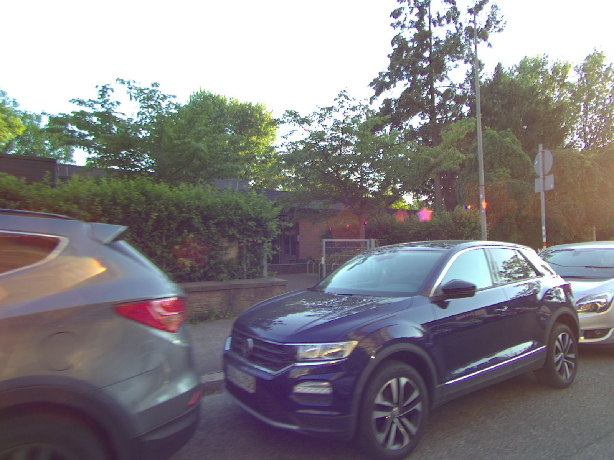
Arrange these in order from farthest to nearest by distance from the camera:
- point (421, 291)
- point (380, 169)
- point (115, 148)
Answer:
point (380, 169) > point (115, 148) > point (421, 291)

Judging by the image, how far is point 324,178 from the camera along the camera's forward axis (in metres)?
13.6

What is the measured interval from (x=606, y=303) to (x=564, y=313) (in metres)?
1.37

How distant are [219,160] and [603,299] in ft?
31.4

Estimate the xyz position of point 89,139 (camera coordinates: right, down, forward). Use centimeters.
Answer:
(-503, -202, 850)

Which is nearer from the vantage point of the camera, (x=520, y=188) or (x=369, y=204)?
(x=369, y=204)

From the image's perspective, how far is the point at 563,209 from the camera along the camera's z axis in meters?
16.1

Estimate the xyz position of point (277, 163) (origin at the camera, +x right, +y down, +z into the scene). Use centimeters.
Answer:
(-116, -250, 1465)

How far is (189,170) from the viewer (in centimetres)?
1231

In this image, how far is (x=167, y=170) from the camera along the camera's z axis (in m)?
10.3

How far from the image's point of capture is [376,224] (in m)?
16.0

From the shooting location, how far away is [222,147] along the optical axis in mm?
12191

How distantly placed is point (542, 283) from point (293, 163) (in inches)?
367

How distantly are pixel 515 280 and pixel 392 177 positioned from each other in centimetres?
931

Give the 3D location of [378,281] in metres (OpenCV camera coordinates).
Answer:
(0.88, 0.62, 4.70)

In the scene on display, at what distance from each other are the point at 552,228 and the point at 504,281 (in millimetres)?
14810

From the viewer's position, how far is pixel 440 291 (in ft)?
10.3

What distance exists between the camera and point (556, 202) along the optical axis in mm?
16316

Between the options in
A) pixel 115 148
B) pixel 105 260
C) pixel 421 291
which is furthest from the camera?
pixel 115 148

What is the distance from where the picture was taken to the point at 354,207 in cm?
1446

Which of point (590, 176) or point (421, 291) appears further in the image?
point (590, 176)

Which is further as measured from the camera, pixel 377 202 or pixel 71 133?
pixel 377 202

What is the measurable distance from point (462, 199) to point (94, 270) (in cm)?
1861
